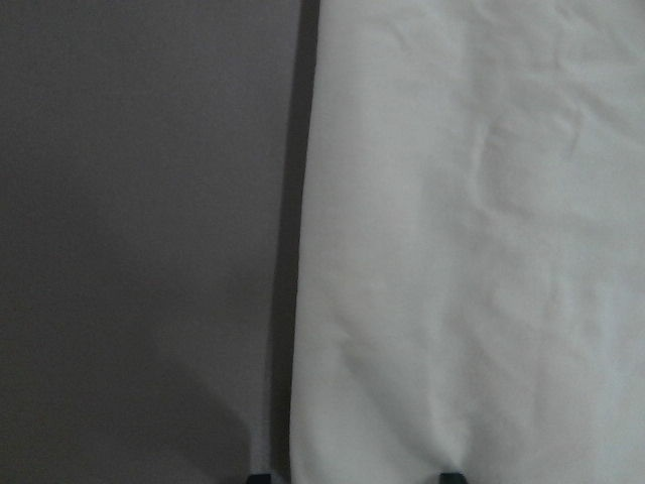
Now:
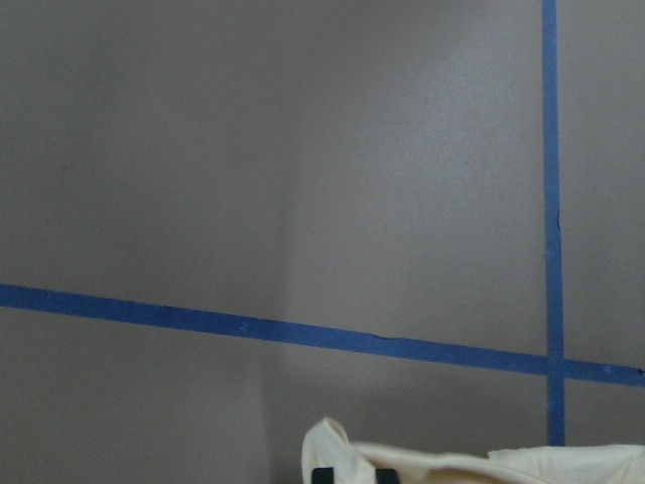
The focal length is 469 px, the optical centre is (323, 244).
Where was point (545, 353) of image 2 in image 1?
out of view
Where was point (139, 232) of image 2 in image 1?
out of view
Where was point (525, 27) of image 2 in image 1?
out of view
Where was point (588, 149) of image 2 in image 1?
out of view
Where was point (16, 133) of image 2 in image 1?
out of view
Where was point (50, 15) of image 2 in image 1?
out of view
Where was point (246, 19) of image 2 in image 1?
out of view
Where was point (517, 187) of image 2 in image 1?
out of view
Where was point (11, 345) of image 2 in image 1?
out of view
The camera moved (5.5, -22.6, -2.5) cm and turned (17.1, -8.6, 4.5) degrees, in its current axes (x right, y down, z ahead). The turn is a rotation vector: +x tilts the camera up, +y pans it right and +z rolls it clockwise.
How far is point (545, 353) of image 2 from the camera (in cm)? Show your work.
Match in image 1: out of view, so can't triangulate
Depth by eye: about 25.0 cm
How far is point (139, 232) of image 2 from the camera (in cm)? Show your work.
Match in image 1: out of view, so can't triangulate
Depth by eye: about 22.9 cm
